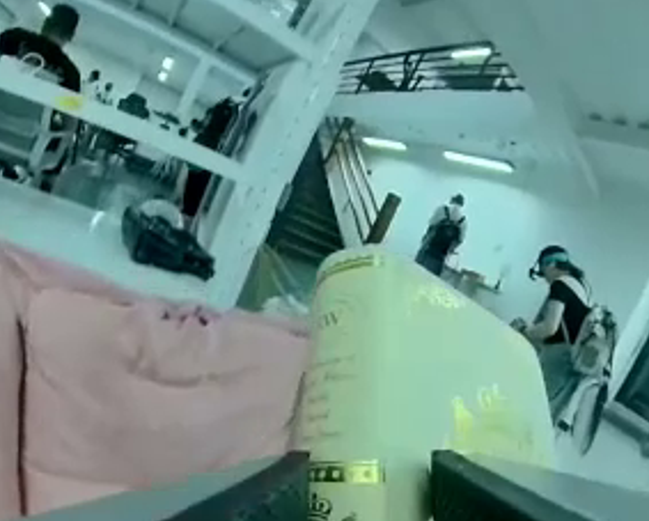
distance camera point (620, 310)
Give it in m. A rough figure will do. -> 2.9
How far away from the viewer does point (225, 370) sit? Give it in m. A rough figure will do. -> 0.4
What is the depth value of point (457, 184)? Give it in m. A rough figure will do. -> 4.9
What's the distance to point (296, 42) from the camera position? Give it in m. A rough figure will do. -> 1.0
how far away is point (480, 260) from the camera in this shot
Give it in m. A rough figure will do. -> 4.3
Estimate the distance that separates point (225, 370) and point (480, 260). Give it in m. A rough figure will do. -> 4.5
